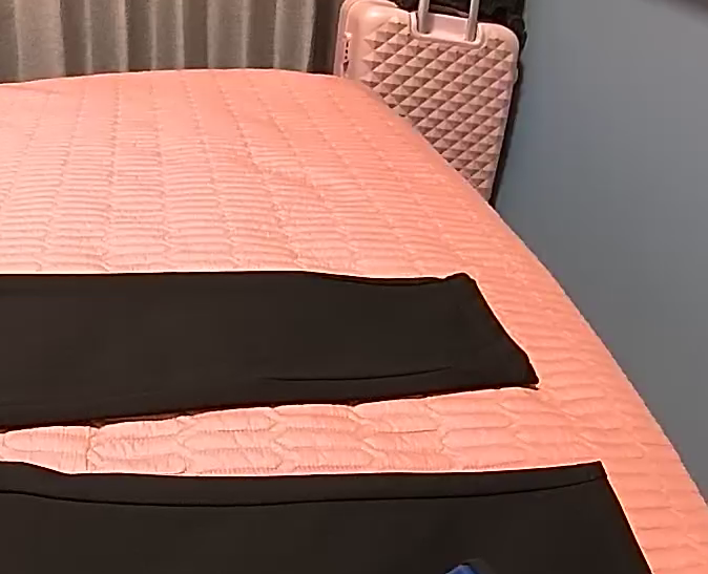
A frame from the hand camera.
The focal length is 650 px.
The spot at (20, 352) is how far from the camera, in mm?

The camera is 473 mm from the spot at (20, 352).

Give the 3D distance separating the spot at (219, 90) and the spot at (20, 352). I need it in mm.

That's roughly 826 mm.

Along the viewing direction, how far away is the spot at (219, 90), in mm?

Approximately 1179 mm.

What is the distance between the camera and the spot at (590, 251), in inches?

Roughly 56.2 in.

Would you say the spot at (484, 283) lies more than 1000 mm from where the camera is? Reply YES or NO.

NO.

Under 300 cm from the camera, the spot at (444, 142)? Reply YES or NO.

YES.

